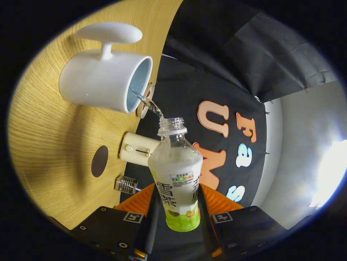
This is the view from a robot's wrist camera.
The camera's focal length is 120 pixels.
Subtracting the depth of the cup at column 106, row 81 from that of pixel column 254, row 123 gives 95.0 centimeters.
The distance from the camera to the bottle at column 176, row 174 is 9.2 centimeters.
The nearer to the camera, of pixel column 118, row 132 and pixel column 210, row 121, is pixel column 118, row 132.
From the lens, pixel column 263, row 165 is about 98.5 centimeters away.
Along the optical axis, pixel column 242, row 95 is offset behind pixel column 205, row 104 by 18.0 centimeters.
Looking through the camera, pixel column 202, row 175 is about 70.7 centimeters away.
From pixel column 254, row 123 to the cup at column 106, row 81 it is 128.9 centimeters.
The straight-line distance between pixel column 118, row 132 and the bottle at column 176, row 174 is 30.8 centimeters.
